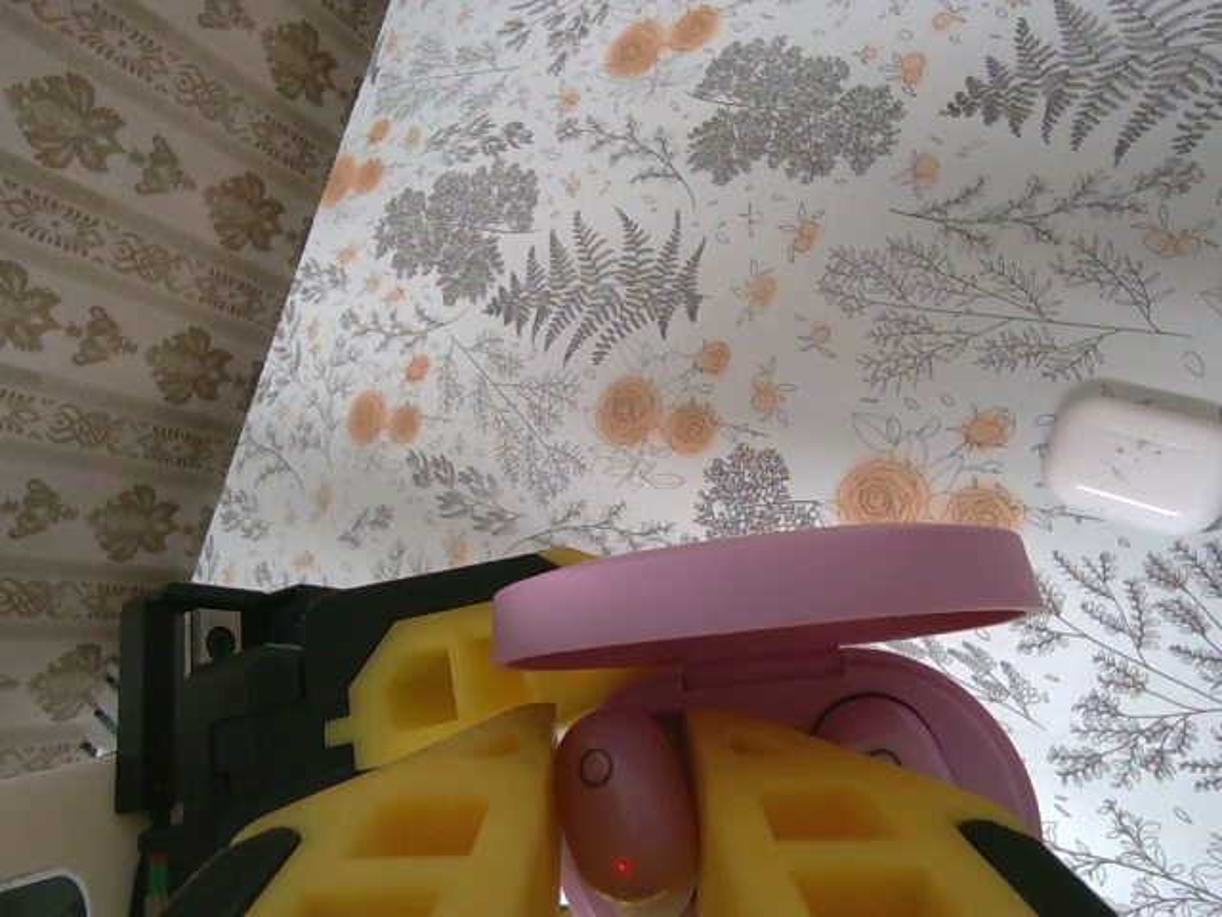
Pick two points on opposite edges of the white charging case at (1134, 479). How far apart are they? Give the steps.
Actual span ≈ 4.4 cm
Edge pixels: (1124, 523), (1151, 409)
Span in pixels = √((1151 − 1124)² + (523 − 409)²) = 117 px
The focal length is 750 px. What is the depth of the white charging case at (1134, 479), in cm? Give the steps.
Depth = focal length × actual span / span in pixels = 750 × 4.4 / 117 = 28.2 cm
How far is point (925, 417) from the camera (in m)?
0.338
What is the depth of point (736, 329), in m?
0.396
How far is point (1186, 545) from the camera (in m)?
0.280
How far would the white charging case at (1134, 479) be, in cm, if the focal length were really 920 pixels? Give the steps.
Depth = focal length × actual span / span in pixels = 920 × 4.4 / 117 = 34.6 cm
